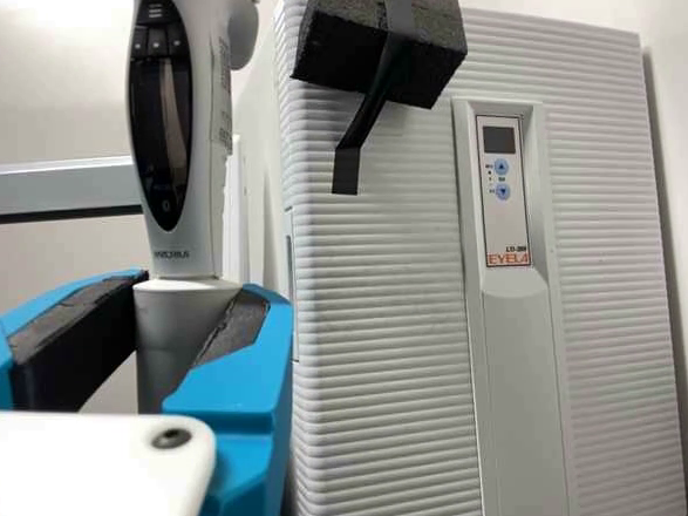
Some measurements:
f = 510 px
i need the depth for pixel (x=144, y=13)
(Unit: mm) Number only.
114

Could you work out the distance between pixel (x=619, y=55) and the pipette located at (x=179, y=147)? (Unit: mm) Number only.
480

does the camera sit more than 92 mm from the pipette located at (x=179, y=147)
yes

